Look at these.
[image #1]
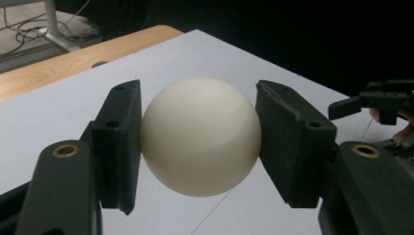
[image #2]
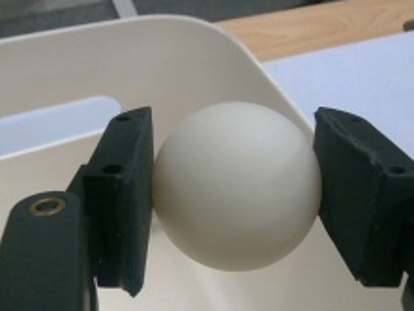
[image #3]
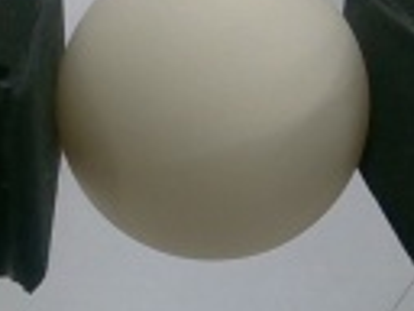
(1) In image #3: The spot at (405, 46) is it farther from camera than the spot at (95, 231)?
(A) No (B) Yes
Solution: A
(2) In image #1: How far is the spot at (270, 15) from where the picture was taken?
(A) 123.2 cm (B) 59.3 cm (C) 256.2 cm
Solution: A
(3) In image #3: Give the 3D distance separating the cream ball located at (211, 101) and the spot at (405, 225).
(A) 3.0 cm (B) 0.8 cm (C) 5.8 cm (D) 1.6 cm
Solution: A
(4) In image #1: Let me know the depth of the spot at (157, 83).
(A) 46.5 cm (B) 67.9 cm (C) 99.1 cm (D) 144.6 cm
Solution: A
